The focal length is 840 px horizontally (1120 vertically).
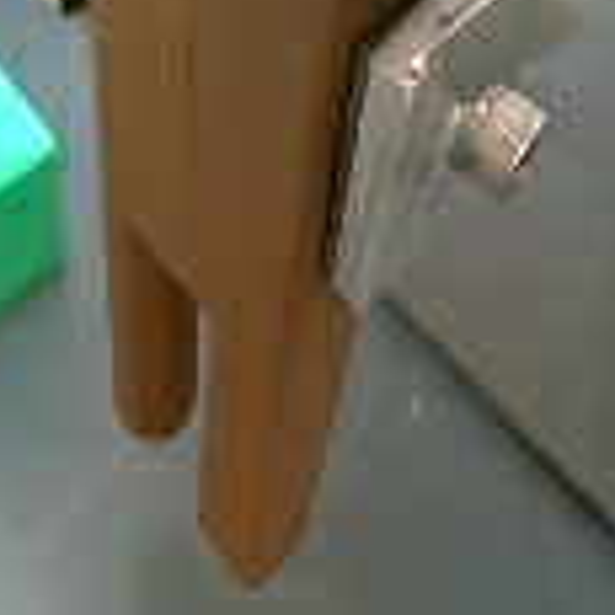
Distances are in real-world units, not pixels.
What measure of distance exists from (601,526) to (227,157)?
0.234m

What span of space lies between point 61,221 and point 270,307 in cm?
22.7

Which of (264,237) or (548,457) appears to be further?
(548,457)

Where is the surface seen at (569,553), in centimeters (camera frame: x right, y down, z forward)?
(9.1, 6.5, 31.3)

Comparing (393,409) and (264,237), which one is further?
(393,409)

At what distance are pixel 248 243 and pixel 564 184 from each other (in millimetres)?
208

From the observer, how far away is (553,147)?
12.60 inches

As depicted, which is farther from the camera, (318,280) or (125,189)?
(125,189)

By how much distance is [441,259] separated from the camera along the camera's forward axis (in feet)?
1.103

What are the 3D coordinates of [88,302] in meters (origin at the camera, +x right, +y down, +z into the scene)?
(-0.088, -0.002, 0.329)

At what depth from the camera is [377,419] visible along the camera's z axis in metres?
0.326

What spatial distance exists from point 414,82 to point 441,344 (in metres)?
0.239

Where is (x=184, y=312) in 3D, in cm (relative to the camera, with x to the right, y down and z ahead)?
(-2.9, 0.1, 19.7)

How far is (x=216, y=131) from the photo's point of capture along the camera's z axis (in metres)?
0.132

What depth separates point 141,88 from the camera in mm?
142

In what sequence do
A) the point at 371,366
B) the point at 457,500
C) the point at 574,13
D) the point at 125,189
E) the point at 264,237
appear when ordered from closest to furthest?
the point at 574,13
the point at 264,237
the point at 125,189
the point at 457,500
the point at 371,366

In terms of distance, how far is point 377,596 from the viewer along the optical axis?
0.961 feet

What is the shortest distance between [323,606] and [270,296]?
165mm

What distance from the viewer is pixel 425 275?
338mm

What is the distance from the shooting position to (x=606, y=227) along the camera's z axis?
31.4 cm

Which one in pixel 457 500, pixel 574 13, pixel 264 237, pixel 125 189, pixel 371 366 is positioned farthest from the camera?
pixel 371 366

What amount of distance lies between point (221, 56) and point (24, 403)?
0.210 meters

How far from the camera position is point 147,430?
22.5cm
